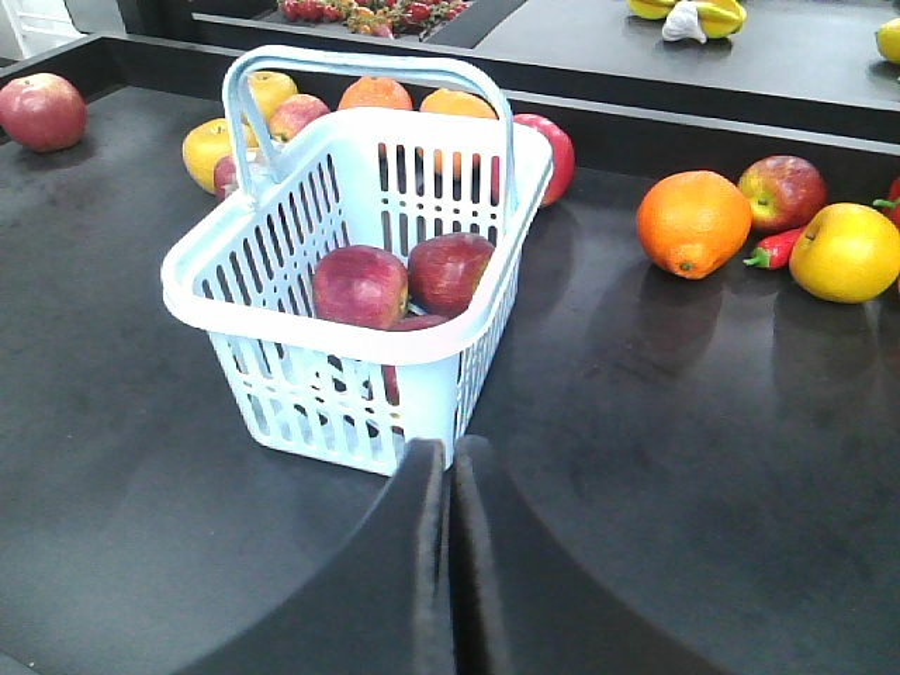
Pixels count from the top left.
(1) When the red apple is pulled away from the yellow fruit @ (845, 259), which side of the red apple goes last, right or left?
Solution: right
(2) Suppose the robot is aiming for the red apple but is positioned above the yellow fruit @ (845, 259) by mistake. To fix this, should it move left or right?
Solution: left
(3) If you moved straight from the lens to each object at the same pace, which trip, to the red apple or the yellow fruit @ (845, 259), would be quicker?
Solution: the yellow fruit
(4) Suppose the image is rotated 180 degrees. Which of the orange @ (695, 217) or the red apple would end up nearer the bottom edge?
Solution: the red apple
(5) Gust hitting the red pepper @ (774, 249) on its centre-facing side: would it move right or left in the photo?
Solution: right
